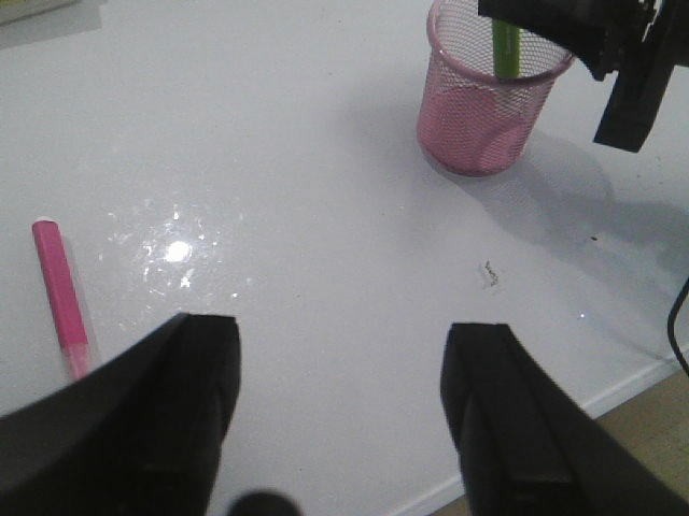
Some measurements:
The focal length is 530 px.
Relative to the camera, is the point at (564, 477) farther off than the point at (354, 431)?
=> no
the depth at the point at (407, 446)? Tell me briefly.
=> Somewhere near 298 millimeters.
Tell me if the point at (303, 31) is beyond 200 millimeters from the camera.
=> yes
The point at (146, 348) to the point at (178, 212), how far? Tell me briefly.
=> Around 289 millimeters, point to point.
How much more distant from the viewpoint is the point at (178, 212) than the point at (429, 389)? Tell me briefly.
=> The gap is 57 millimeters.
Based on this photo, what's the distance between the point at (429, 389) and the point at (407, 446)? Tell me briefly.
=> 34 millimeters or so.
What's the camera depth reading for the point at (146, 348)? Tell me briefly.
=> Looks like 94 millimeters.
